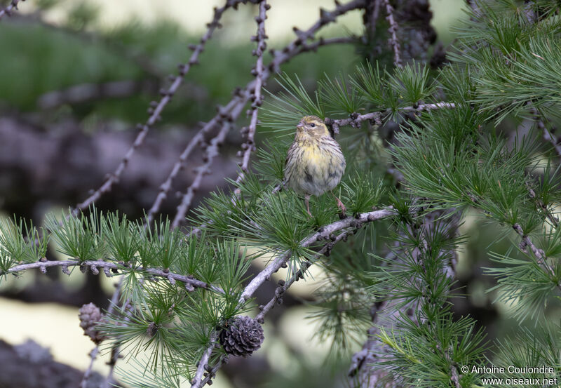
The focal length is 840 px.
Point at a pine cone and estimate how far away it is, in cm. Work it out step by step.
Location: (241, 336)
Opposite edges: (220, 344), (262, 328)
Size in pixels = √((262 − 220)² + (344 − 328)²) = 45 px
Physical size ≈ 2.9 cm
Depth = focal length × physical size / size in pixels = 840 × 2.9 / 45 = 54.1 cm
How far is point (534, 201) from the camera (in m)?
0.588
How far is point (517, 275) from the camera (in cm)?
55.4
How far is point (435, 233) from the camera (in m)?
0.614
